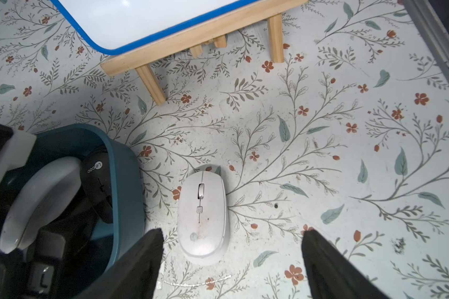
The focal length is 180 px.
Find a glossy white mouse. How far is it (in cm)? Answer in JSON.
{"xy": [202, 221], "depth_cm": 19.7}
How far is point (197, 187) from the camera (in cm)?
21.5
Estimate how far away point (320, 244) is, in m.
0.08
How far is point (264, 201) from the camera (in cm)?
22.3
